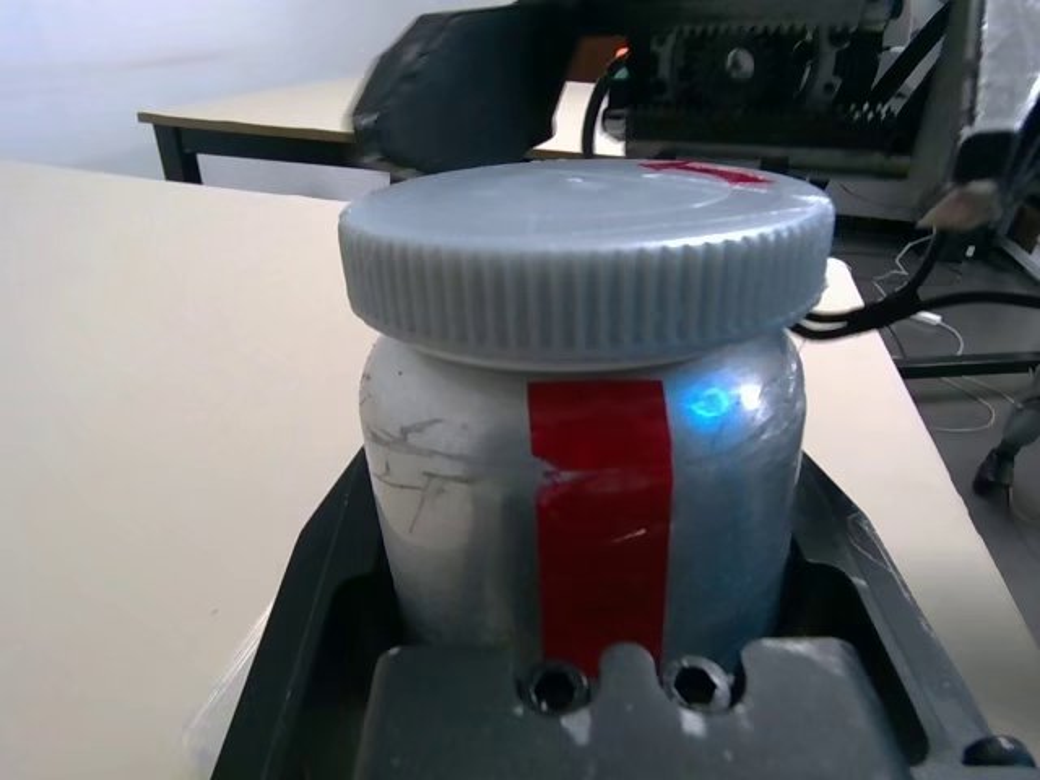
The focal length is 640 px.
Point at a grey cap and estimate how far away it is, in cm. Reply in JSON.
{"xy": [585, 251], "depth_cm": 6.0}
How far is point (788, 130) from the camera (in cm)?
13.8
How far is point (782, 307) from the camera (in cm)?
6.7
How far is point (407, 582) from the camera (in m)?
0.082
